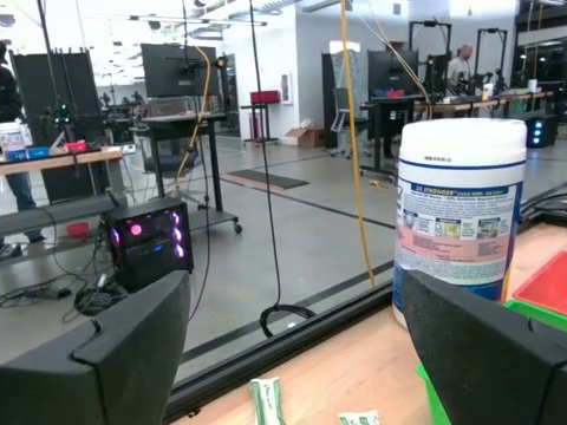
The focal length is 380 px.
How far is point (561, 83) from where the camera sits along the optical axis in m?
4.52

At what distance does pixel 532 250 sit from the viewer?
595mm

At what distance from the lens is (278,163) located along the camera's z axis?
452.9cm

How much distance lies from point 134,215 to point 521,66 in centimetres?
481.1

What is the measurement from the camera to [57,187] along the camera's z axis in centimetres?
209.6

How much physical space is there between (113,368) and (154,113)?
251.1cm

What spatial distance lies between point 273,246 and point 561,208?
176.2 centimetres

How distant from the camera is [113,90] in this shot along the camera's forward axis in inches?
155.78

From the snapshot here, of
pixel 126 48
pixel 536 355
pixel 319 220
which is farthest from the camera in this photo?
pixel 126 48

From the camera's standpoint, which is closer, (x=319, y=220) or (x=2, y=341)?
(x=2, y=341)

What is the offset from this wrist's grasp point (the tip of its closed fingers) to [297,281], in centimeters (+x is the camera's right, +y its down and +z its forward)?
(6.2, 32.8, 182.5)

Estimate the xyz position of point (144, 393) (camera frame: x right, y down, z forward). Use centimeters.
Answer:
(-2.8, 3.6, 7.3)

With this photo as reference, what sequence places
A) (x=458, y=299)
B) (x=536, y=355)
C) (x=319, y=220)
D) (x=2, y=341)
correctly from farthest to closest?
(x=319, y=220)
(x=2, y=341)
(x=458, y=299)
(x=536, y=355)

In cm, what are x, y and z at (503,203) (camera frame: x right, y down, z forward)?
(17.9, -0.7, 32.2)

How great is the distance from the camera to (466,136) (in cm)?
31.0

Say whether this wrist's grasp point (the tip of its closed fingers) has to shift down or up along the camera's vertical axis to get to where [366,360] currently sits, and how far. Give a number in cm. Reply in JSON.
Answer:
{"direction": "down", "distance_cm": 11.9}

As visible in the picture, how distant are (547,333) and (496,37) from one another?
551.2 centimetres

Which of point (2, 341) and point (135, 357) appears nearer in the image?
point (135, 357)

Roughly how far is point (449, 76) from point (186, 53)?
3.05 meters

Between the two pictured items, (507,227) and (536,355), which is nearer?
(536,355)

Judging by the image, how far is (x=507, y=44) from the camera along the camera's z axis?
4599mm

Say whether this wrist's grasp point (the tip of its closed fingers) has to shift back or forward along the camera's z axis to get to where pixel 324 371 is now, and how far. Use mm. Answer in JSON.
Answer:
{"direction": "forward", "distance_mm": 240}

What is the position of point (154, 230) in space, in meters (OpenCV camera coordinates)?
(-0.662, 0.093, 1.911)

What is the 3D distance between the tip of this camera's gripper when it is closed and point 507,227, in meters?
0.29

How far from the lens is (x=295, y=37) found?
5.01 meters

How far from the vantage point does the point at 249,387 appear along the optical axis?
13.11 inches

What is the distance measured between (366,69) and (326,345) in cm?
379.7
